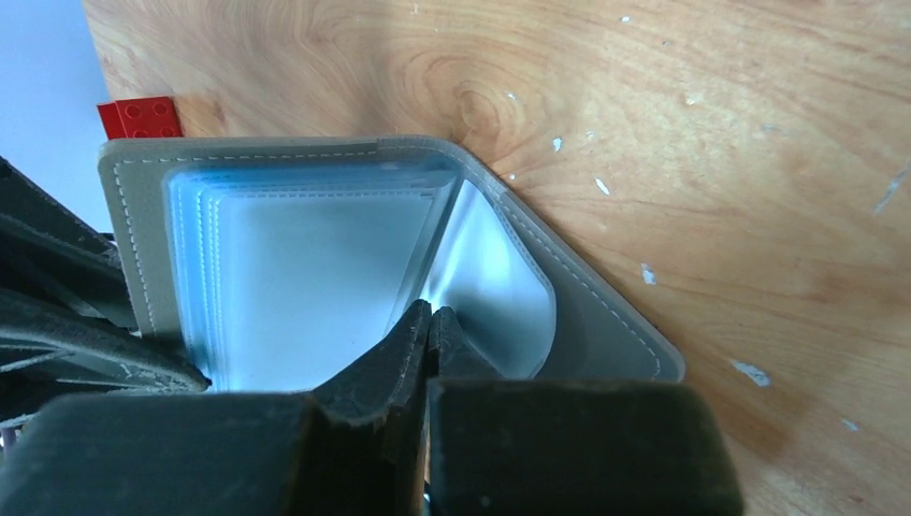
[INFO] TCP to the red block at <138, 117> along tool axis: 18.7 centimeters
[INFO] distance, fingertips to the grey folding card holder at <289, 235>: 5.3 centimeters
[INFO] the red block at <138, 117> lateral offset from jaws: 20.7 centimeters to the left
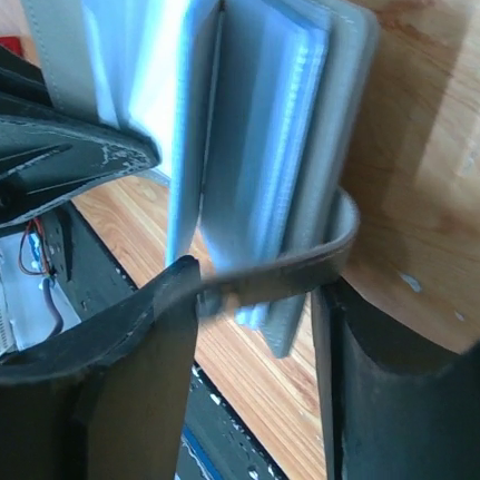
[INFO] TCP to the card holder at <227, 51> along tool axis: 3.8 centimeters
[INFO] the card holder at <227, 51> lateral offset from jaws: 0.7 centimeters to the left
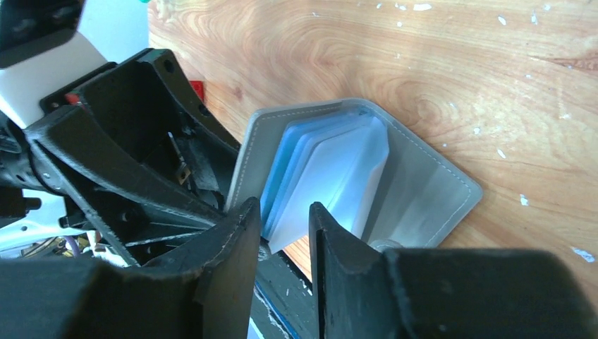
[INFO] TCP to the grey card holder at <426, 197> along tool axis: 0.8 centimeters
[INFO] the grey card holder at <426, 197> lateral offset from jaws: 7.5 centimeters to the right
